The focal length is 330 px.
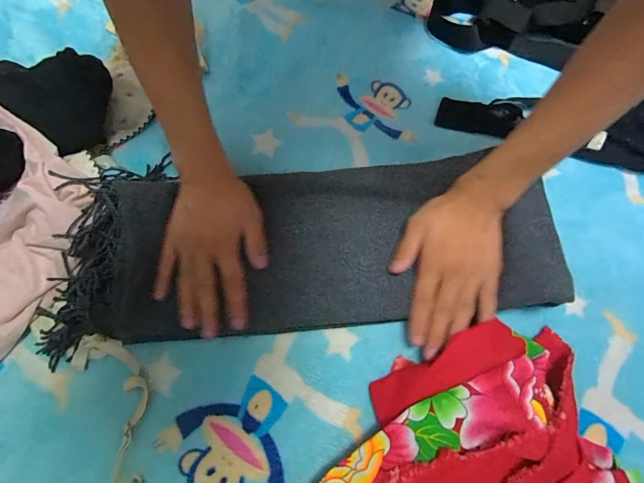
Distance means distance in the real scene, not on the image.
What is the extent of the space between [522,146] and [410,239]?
12.7 cm

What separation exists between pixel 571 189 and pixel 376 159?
0.23m

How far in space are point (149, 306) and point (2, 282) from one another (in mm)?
160

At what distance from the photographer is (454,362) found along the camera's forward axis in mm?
301

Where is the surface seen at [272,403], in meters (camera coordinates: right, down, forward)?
(-0.048, 0.157, 0.320)

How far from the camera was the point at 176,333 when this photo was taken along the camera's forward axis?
32.9 centimetres

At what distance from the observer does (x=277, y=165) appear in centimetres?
38.1

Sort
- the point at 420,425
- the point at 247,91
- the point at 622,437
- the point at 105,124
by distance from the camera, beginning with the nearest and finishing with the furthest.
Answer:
the point at 420,425, the point at 622,437, the point at 105,124, the point at 247,91

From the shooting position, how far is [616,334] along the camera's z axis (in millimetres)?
342

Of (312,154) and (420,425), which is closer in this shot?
(420,425)

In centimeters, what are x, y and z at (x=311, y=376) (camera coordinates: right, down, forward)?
(-1.1, 13.4, 32.8)

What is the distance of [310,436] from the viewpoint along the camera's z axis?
12.38 inches

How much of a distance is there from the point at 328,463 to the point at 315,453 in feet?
0.05

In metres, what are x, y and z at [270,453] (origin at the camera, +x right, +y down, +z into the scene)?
(-0.048, 0.198, 0.309)

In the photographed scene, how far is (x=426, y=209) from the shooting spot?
13.48 inches

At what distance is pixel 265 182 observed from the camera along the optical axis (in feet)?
1.22

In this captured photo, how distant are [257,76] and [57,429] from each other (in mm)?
454

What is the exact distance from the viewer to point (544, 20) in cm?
44.9

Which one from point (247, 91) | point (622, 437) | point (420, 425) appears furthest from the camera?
point (247, 91)

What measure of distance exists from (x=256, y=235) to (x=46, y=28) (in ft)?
1.47

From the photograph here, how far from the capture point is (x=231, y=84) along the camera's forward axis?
1.404 feet

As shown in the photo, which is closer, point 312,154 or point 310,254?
point 310,254

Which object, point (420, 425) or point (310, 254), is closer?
point (420, 425)
